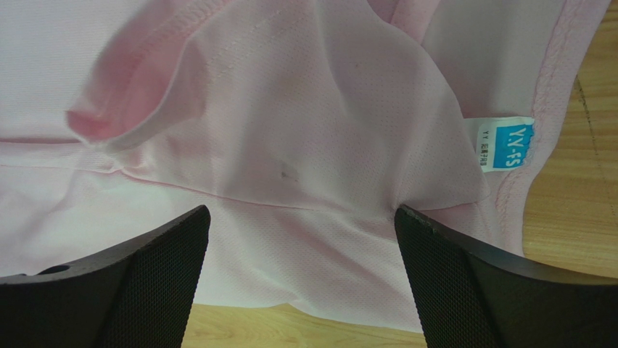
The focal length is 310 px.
Robot, is the pink cloth near column 273, row 110 under 8cm from your finger tips?
=> Yes
